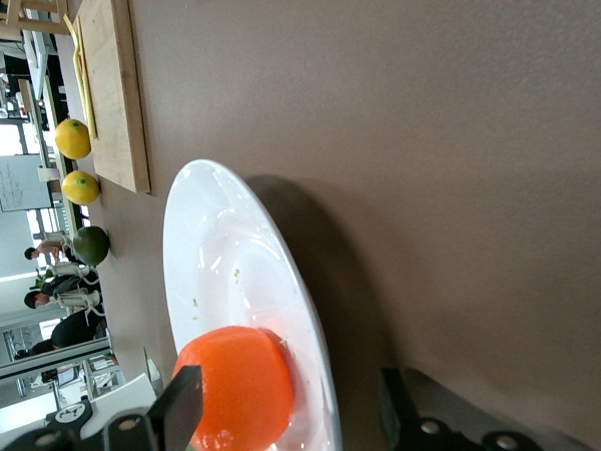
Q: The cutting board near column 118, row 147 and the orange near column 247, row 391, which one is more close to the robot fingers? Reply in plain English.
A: Of the cutting board and the orange near column 247, row 391, the one with less distance to the fingertips is the orange.
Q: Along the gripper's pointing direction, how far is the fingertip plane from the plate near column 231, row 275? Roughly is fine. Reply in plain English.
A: To be level with the plate, the gripper must still advance 11 cm.
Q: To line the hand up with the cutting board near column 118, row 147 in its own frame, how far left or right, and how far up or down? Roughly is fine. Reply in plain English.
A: In the gripper frame, pointing the fingers straight at the cutting board near column 118, row 147 calls for a shift of 23 cm to the left and 14 cm up.
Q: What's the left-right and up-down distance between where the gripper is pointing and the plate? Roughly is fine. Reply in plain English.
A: Lining the jaws up with the plate requires a translation of 5 cm to the left and 2 cm up.
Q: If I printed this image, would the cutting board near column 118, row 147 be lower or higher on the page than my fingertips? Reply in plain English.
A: The cutting board near column 118, row 147 is higher in the image.
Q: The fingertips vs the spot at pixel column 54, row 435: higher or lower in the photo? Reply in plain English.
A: The fingertips are higher in the photo.
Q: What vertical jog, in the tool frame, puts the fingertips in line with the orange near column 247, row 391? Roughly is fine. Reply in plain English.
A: In the gripper frame, the vertical correction needed to align with the orange near column 247, row 391 is 2 cm down.
